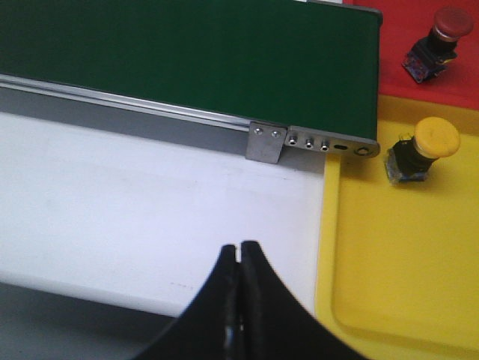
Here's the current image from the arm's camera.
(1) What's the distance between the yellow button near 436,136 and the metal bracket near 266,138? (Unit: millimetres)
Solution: 142 millimetres
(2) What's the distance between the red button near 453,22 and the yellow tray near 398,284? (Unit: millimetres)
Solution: 257 millimetres
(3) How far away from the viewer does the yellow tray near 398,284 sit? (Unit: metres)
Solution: 0.330 metres
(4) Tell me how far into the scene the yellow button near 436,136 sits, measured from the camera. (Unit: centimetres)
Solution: 31.1 centimetres
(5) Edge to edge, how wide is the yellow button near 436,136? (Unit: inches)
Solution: 1.4 inches
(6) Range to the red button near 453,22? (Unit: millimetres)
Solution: 363 millimetres
